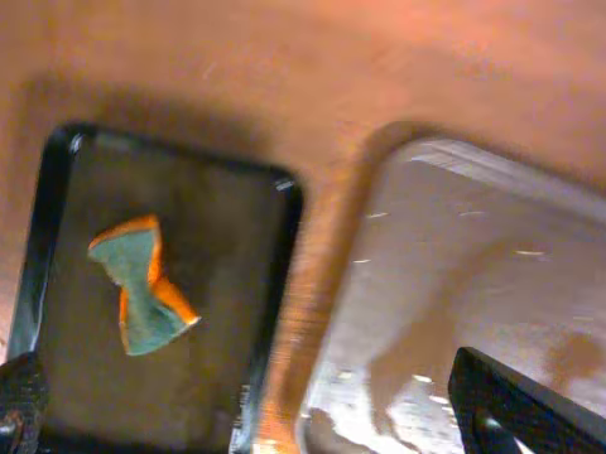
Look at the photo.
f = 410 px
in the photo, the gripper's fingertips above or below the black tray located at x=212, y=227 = below
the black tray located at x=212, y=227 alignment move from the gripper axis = 3 cm to the left and 7 cm down
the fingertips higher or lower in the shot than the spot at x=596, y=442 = higher
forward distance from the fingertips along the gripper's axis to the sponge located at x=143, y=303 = 18 cm
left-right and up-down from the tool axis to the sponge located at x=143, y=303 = 8 cm to the left and 11 cm down
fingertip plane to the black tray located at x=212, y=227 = 23 cm
